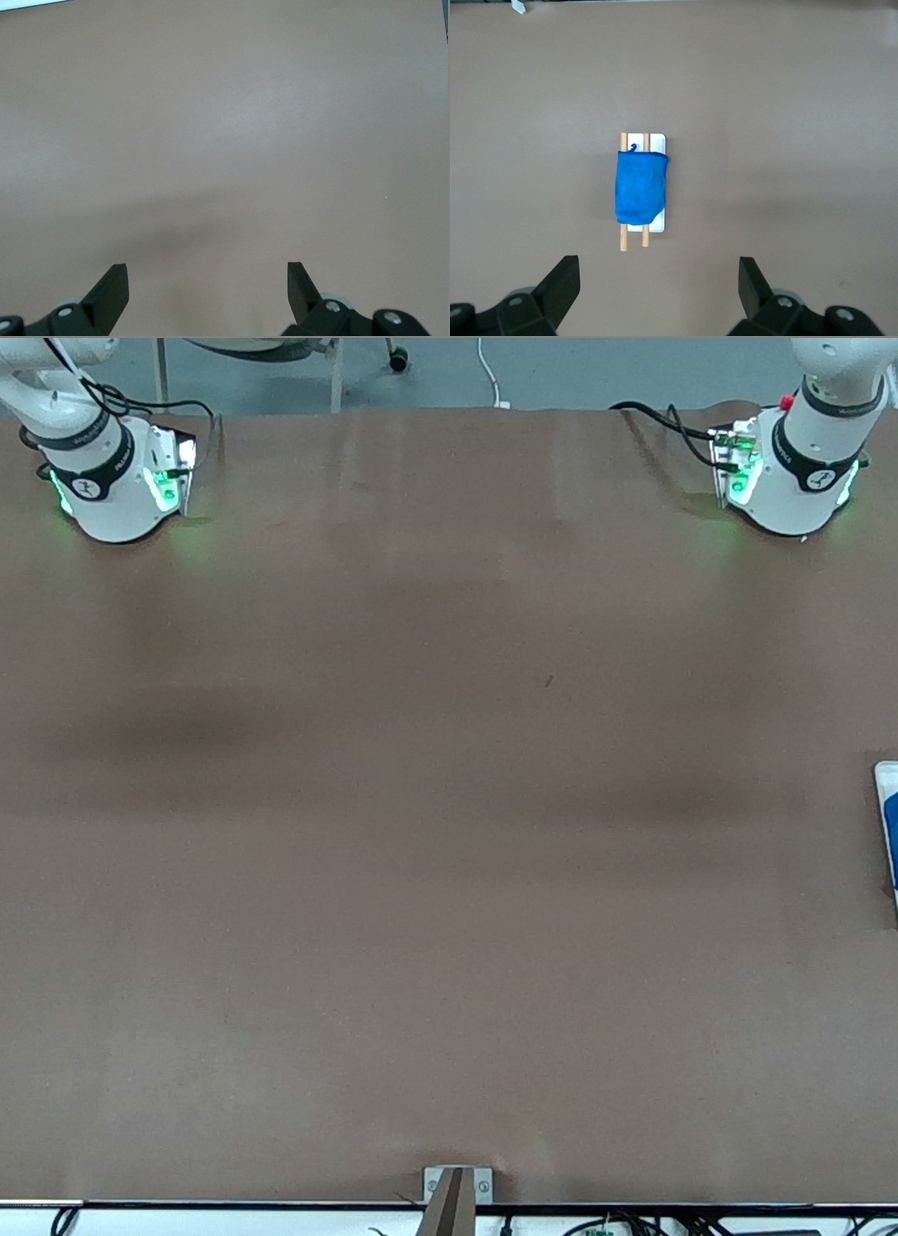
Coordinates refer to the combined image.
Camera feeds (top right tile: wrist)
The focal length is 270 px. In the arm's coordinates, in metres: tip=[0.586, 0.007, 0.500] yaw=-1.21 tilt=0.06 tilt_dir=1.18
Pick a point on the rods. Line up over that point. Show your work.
Rods: pixel (624, 241)
Spot straight below the gripper: (680, 185)
Gap right in the picture ~ -0.116 m
Gap up in the picture ~ -0.101 m
Picture right, in the arm's axes = (cos(yaw), sin(yaw)) = (cos(-1.21), sin(-1.21)) = (0.353, -0.936)
Picture up, in the arm's axes = (-sin(yaw), cos(yaw)) = (0.936, 0.353)
Move = gap right * picture right + gap up * picture up = -0.116 * (0.353, -0.936) + (-0.101) * (0.936, 0.353) = (-0.135, 0.073) m
Target = tip + move = (0.586, 0.007) + (-0.135, 0.073) = (0.451, 0.080) m
Distance to move = sqrt((-0.135)**2 + 0.073**2) = 0.153 m
Lined up already (within 0.02 m)? 0.153 >= 0.02, so no
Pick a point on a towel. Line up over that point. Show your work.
Towel: pixel (638, 187)
Spot straight below the gripper: (680, 185)
Gap right in the picture ~ -0.082 m
Gap up in the picture ~ 0.012 m
Picture right, in the arm's axes = (cos(yaw), sin(yaw)) = (cos(-1.21), sin(-1.21)) = (0.353, -0.936)
Picture up, in the arm's axes = (-sin(yaw), cos(yaw)) = (0.936, 0.353)
Move = gap right * picture right + gap up * picture up = -0.082 * (0.353, -0.936) + 0.012 * (0.936, 0.353) = (-0.018, 0.081) m
Target = tip + move = (0.586, 0.007) + (-0.018, 0.081) = (0.568, 0.088) m
Distance to move = sqrt((-0.018)**2 + 0.081**2) = 0.083 m
Lined up already (within 0.02 m)? 0.083 >= 0.02, so no
